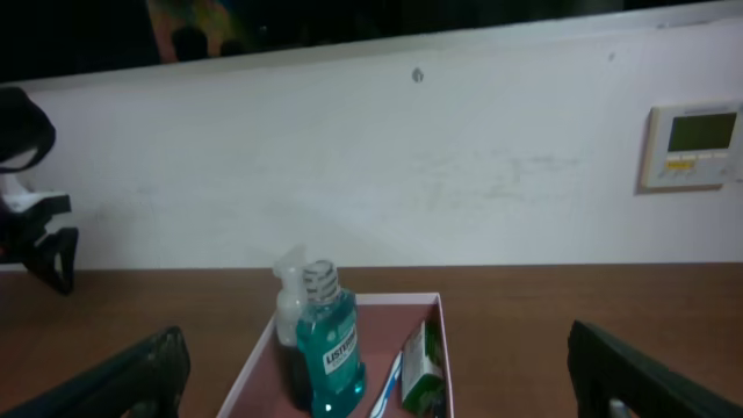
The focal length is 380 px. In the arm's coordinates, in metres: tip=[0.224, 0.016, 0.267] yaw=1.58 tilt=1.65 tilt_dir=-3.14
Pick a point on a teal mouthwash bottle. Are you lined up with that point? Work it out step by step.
Teal mouthwash bottle: at (326, 326)
Going straight down, the gripper lands: below the image
Offset right in the image ≈ -0.053 m
Offset up in the image ≈ 0.216 m
Image right, in the arm's axes = (cos(yaw), sin(yaw)) = (cos(1.58), sin(1.58)) = (-0.009, 1.000)
Image up, in the arm's axes = (-sin(yaw), cos(yaw)) = (-1.000, -0.009)
Move = offset right · image right + offset up · image up = -0.053 · (-0.009, 1.000) + 0.216 · (-1.000, -0.009) = (-0.216, -0.055) m
Goal = tip + move = (0.224, 0.016) + (-0.216, -0.055) = (0.008, -0.039) m
Length of the move = √((-0.216)² + (-0.055)²) = 0.223 m
Lined up (within 0.02 m)? 0.223 ≥ 0.02, so no
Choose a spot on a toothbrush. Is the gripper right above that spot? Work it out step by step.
Toothbrush: at (392, 377)
Going straight down, the gripper lands: below the image
Offset right in the image ≈ 0.004 m
Offset up in the image ≈ 0.270 m
Image right, in the arm's axes = (cos(yaw), sin(yaw)) = (cos(1.58), sin(1.58)) = (-0.009, 1.000)
Image up, in the arm's axes = (-sin(yaw), cos(yaw)) = (-1.000, -0.009)
Move = offset right · image right + offset up · image up = 0.004 · (-0.009, 1.000) + 0.270 · (-1.000, -0.009) = (-0.270, 0.002) m
Goal = tip + move = (0.224, 0.016) + (-0.270, 0.002) = (-0.046, 0.018) m
Length of the move = √((-0.270)² + 0.002²) = 0.270 m
Lined up (within 0.02 m)? 0.270 ≥ 0.02, so no
